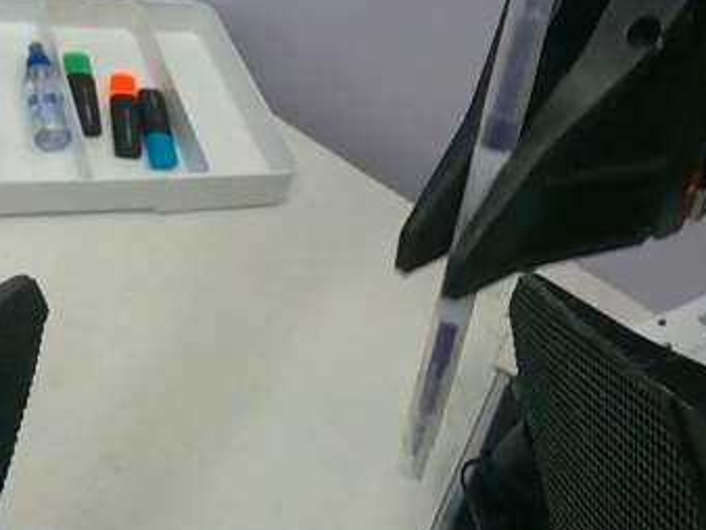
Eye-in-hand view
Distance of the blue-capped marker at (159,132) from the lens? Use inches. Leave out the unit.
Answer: 29.0
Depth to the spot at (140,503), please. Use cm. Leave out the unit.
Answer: 52.6
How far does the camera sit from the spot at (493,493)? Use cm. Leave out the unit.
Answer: 62.0
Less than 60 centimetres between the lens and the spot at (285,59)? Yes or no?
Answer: no
